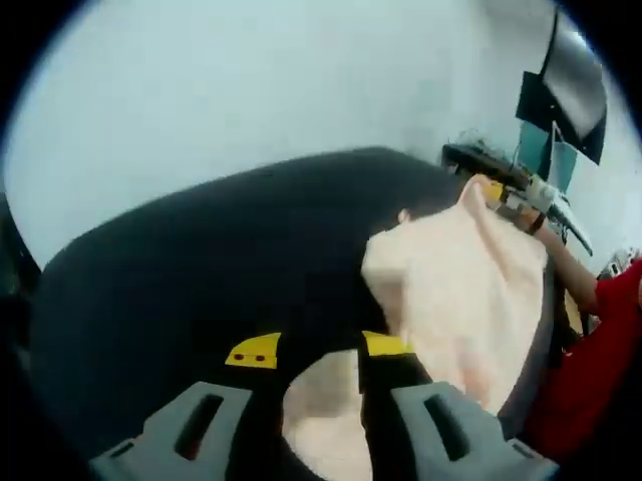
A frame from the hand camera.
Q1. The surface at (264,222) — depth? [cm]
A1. 31.2

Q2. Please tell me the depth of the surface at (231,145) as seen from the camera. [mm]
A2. 428

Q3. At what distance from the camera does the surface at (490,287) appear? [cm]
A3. 21.9

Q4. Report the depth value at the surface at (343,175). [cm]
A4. 47.2

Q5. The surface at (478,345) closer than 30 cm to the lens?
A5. Yes

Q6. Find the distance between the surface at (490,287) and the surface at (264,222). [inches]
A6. 13.4

